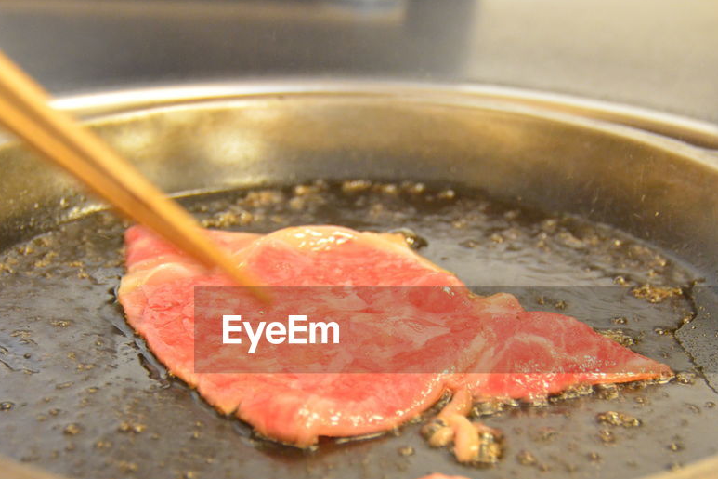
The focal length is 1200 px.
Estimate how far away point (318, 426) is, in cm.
29.6
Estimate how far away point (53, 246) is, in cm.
37.8
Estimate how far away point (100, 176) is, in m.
0.268
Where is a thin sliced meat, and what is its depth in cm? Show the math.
Position in the image: (375, 350)
Edge pixels: (123, 302), (665, 374)
Span in pixels = sqrt((665 - 123)^2 + (374 - 302)^2) = 547 px
Actual span ≈ 14.8 cm
Depth = focal length * actual span / span in pixels = 1200 * 14.8 / 547 = 32.5 cm
